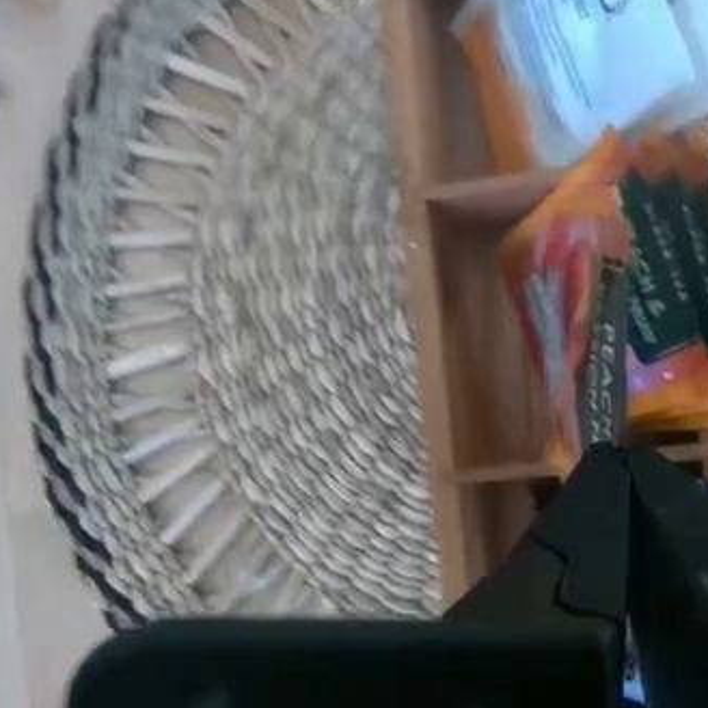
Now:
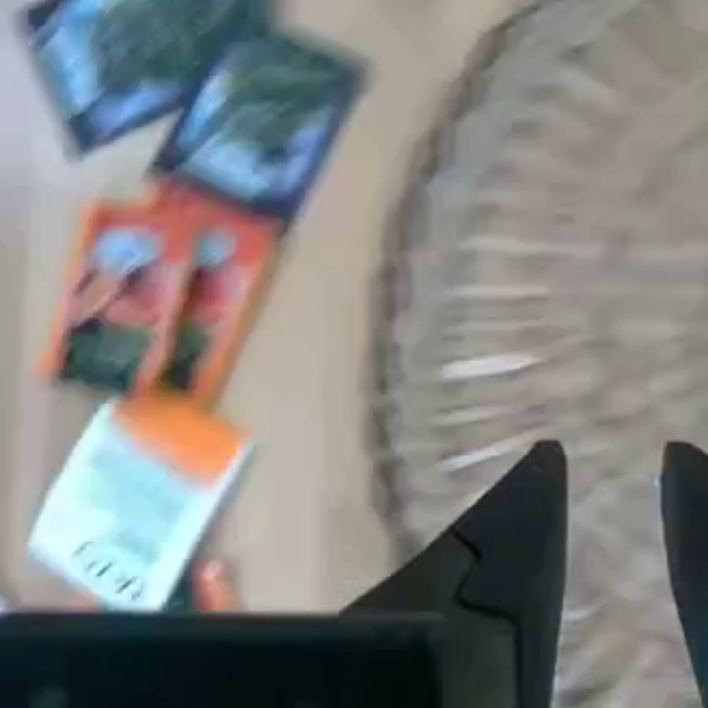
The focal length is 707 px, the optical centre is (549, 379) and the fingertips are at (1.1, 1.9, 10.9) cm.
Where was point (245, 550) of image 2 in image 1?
out of view
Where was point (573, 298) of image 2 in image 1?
[211, 283]
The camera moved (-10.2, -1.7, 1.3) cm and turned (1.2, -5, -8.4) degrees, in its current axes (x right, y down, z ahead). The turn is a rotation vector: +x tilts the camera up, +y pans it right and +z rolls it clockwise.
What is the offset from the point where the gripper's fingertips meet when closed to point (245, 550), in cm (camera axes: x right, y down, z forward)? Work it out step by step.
In image 1: out of view, so can't triangulate
Depth ~ 27.1 cm
Right of the camera = (x - centre x) * depth / focal length = (245 - 549) * 27.1 / 707 = -11.7 cm
Down from the camera = (y - centre y) * depth / focal length = (550 - 379) * 27.1 / 707 = 6.6 cm
Offset = (right, down, depth) - fingertips = (-11.7, 6.6, 27.1) - (1.1, 1.9, 10.9) = (-12.8, 4.7, 16.2) cm
If I closed now, would that point be between the fingertips? no
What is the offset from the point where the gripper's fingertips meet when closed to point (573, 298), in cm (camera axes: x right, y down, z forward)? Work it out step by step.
In image 1: (211, 283)
Lens distortion: small
Corrected for the turn = (211, 283) rotated by (-1.2, 5, 8.4) degrees = (300, 259)
Shift in x = 300 - 573 = -273 px
Pixels from centre = 300 - 549 = -249 px
Depth = (focal length * move right - pixels from centre * move ahead) / shift = (707 * (-10.2) - (-249) * 1.3) / (-273) = (-7211.4 - (-323.7)) / (-273) = -6887.7 / (-273) = 25.2 cm
Right of the camera = (x - centre x) * depth / focal length = (573 - 549) * 25.2 / 707 = 0.9 cm
Down from the camera = (y - centre y) * depth / focal length = (298 - 379) * 25.2 / 707 = -2.9 cm
Offset = (right, down, depth) - fingertips = (0.9, -2.9, 25.2) - (1.1, 1.9, 10.9) = (-0.2, -4.8, 14.3) cm
If I closed now, would that point be between the fingertips? no
